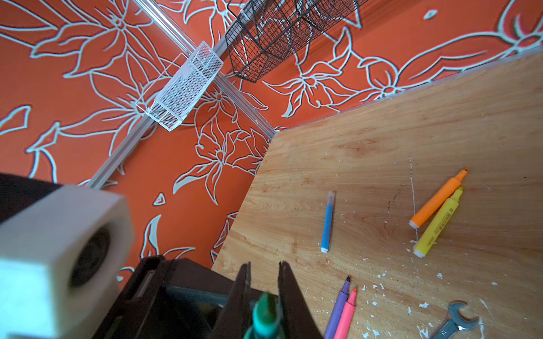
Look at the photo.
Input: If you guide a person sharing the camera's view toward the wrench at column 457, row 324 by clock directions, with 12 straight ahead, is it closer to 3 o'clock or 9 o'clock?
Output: 3 o'clock
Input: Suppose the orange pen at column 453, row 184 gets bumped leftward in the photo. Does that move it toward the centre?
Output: Yes
